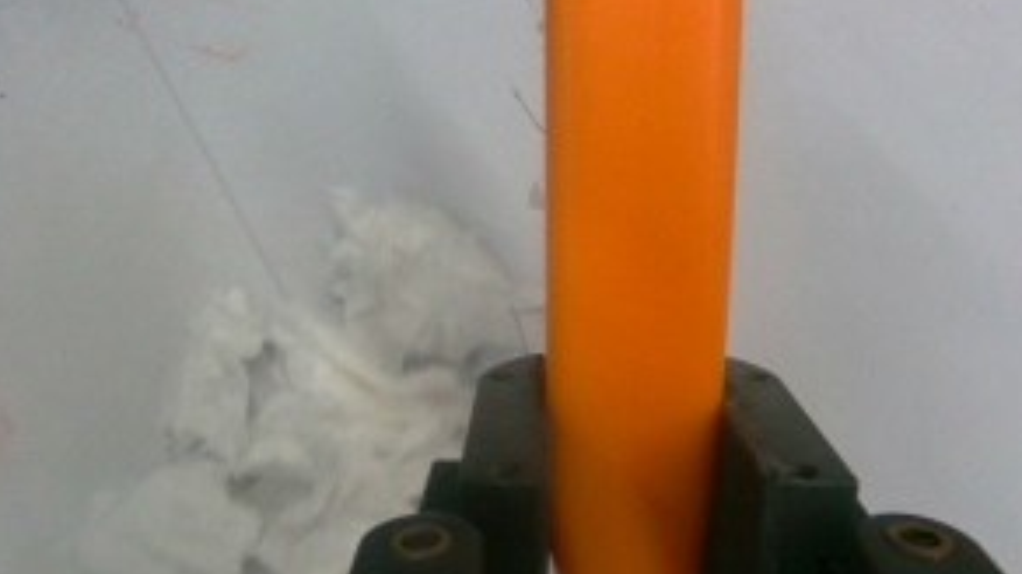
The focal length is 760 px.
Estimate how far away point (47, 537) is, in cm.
20.9
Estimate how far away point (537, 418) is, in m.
0.09
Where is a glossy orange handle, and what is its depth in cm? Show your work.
Position in the image: (638, 222)
Edge pixels: (547, 378), (722, 378)
Size in pixels = 722 - 547 = 175 px
Physical size: about 2.1 cm
Distance from the camera = focal length * physical size / size in pixels = 760 * 2.1 / 175 = 9.1 cm
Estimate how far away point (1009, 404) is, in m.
0.23
